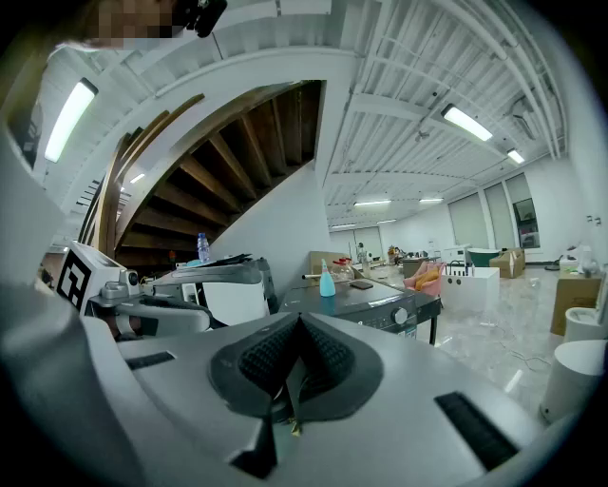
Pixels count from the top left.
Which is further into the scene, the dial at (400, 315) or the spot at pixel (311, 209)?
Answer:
The spot at pixel (311, 209).
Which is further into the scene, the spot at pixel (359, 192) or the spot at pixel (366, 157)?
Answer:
The spot at pixel (359, 192).
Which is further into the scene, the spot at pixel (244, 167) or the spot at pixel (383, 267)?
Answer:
The spot at pixel (383, 267).
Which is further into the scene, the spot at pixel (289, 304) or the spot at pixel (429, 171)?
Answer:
The spot at pixel (429, 171).
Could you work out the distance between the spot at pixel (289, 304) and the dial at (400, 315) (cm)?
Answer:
51cm.
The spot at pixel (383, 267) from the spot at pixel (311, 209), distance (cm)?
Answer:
553cm.
